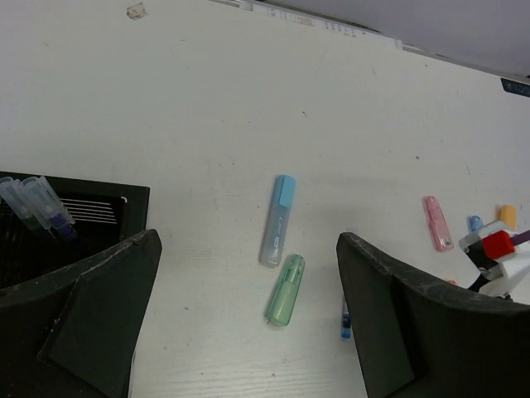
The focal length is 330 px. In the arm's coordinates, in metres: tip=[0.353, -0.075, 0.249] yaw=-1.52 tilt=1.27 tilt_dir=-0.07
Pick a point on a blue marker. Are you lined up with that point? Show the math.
Blue marker: at (277, 219)
Where the gripper would land, going straight down: (180, 287)
Error right in the image ≈ 0.107 m
Error up in the image ≈ 0.085 m
Image right, in the arm's axes = (cos(yaw), sin(yaw)) = (cos(-1.52), sin(-1.52)) = (0.051, -0.999)
Image up, in the arm's axes = (-sin(yaw), cos(yaw)) = (0.999, 0.051)
Move = error right × image right + error up × image up = 0.107 × (0.051, -0.999) + 0.085 × (0.999, 0.051) = (0.090, -0.103) m
New position = tip + move = (0.353, -0.075) + (0.090, -0.103) = (0.443, -0.178) m
Distance to move = √(0.090² + (-0.103)²) = 0.137 m
Lined up (within 0.02 m)? 0.137 ≥ 0.02, so no
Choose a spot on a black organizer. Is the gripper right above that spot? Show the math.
Black organizer: at (90, 202)
Where the gripper would land, going straight down: (180, 287)
Error right in the image ≈ -0.084 m
Error up in the image ≈ 0.046 m
Image right, in the arm's axes = (cos(yaw), sin(yaw)) = (cos(-1.52), sin(-1.52)) = (0.051, -0.999)
Image up, in the arm's axes = (-sin(yaw), cos(yaw)) = (0.999, 0.051)
Move = error right × image right + error up × image up = -0.084 × (0.051, -0.999) + 0.046 × (0.999, 0.051) = (0.042, 0.086) m
New position = tip + move = (0.353, -0.075) + (0.042, 0.086) = (0.395, 0.011) m
Distance to move = √(0.042² + 0.086²) = 0.096 m
Lined up (within 0.02 m)? 0.096 ≥ 0.02, so no
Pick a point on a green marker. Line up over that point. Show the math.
Green marker: at (286, 290)
Where the gripper would land, going straight down: (180, 287)
Error right in the image ≈ 0.119 m
Error up in the image ≈ 0.000 m
Image right, in the arm's axes = (cos(yaw), sin(yaw)) = (cos(-1.52), sin(-1.52)) = (0.051, -0.999)
Image up, in the arm's axes = (-sin(yaw), cos(yaw)) = (0.999, 0.051)
Move = error right × image right + error up × image up = 0.119 × (0.051, -0.999) + 0.000 × (0.999, 0.051) = (0.006, -0.119) m
New position = tip + move = (0.353, -0.075) + (0.006, -0.119) = (0.359, -0.194) m
Distance to move = √(0.006² + (-0.119)²) = 0.119 m
Lined up already (within 0.02 m)? 0.119 ≥ 0.02, so no
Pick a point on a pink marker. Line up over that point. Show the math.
Pink marker: at (437, 222)
Where the gripper would land, going straight down: (180, 287)
Error right in the image ≈ 0.369 m
Error up in the image ≈ 0.106 m
Image right, in the arm's axes = (cos(yaw), sin(yaw)) = (cos(-1.52), sin(-1.52)) = (0.051, -0.999)
Image up, in the arm's axes = (-sin(yaw), cos(yaw)) = (0.999, 0.051)
Move = error right × image right + error up × image up = 0.369 × (0.051, -0.999) + 0.106 × (0.999, 0.051) = (0.125, -0.363) m
New position = tip + move = (0.353, -0.075) + (0.125, -0.363) = (0.478, -0.438) m
Distance to move = √(0.125² + (-0.363)²) = 0.384 m
Lined up already (within 0.02 m)? 0.384 ≥ 0.02, so no
